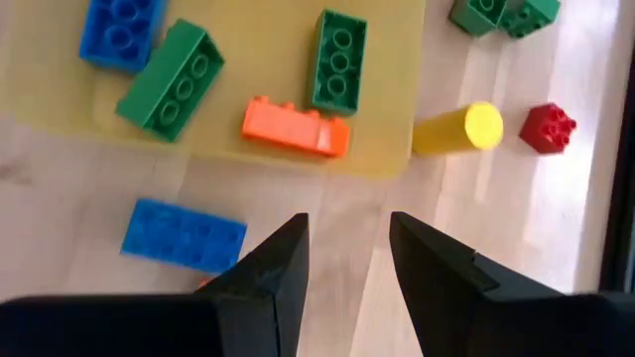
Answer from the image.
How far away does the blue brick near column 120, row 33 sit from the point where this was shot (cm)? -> 17.7 centimeters
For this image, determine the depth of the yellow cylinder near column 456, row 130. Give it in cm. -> 20.3 centimeters
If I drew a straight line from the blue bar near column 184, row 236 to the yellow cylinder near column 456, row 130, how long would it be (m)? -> 0.178 meters
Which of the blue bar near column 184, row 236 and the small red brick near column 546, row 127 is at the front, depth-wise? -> the blue bar
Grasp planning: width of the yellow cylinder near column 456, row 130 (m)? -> 0.026 meters
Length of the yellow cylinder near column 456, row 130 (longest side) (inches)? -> 2.5 inches
